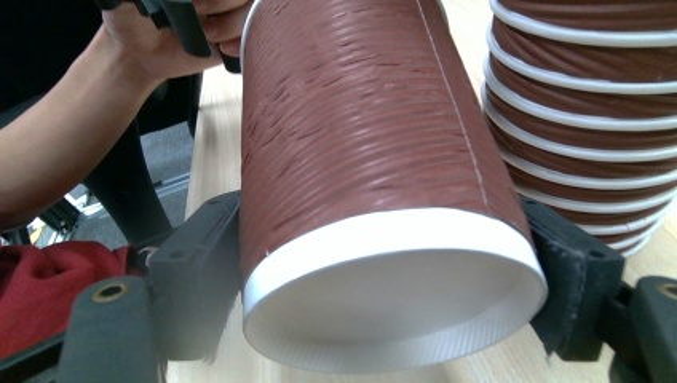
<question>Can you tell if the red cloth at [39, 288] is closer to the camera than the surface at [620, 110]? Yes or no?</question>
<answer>No</answer>
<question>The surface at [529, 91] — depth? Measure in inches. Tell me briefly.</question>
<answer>Seen from the camera, the surface at [529, 91] lies at a depth of 5.0 inches.</answer>
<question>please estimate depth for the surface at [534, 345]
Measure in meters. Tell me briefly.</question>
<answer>The surface at [534, 345] has a depth from the camera of 0.149 meters.</answer>
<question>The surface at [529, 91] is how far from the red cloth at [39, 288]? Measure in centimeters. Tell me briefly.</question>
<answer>The distance separating the red cloth at [39, 288] and the surface at [529, 91] is roughly 29.5 centimeters.</answer>
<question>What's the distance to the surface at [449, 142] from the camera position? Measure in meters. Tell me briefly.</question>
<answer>From the viewpoint of this photo, the surface at [449, 142] is 0.061 meters away.</answer>
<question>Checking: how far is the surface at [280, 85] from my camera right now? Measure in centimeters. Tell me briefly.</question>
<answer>The camera sees the surface at [280, 85] at a depth of 7.4 centimeters.</answer>
